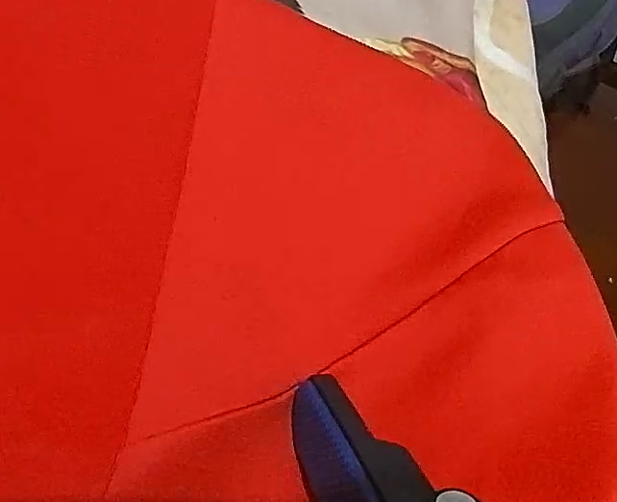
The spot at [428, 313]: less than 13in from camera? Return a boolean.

true

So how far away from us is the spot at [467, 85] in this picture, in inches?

Close to 16.4in.

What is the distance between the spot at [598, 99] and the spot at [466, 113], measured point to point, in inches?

60.6in or so.

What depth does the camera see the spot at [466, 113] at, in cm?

Estimated at 19.1cm.

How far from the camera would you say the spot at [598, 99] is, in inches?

57.9in.

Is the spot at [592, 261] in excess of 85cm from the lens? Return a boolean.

true

